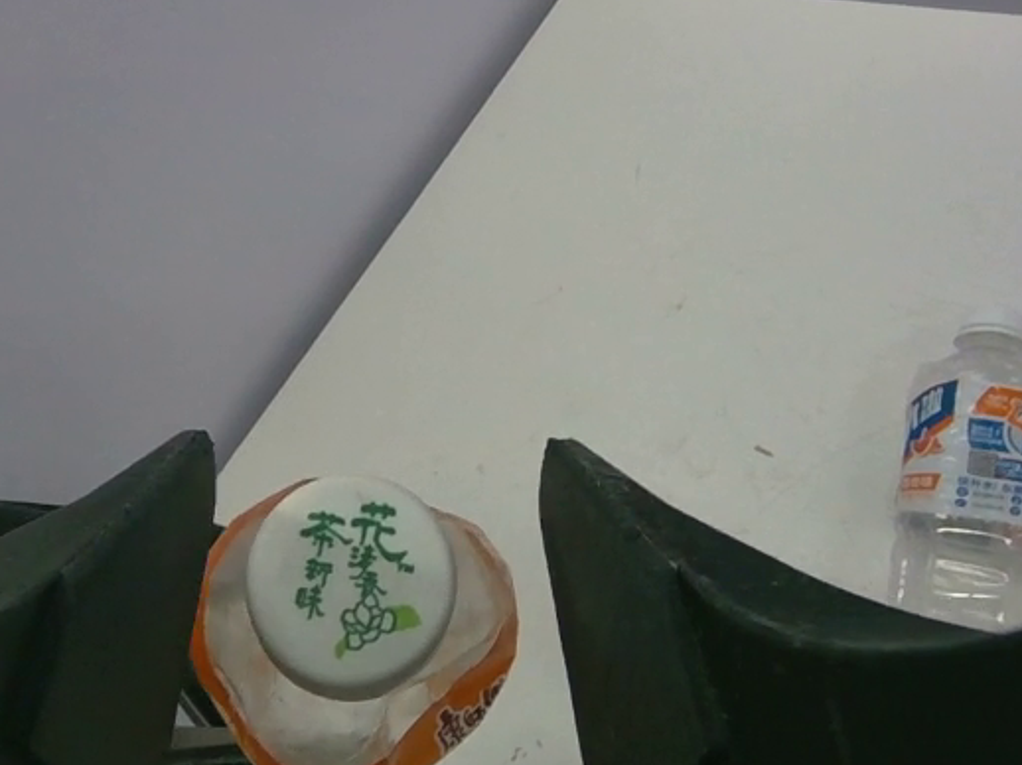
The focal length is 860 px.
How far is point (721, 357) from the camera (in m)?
0.568
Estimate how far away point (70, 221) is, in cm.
60.0
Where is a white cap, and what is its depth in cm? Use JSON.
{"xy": [348, 560], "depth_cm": 12.1}
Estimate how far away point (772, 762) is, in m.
0.061
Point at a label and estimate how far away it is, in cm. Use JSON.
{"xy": [981, 428], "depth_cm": 40.9}
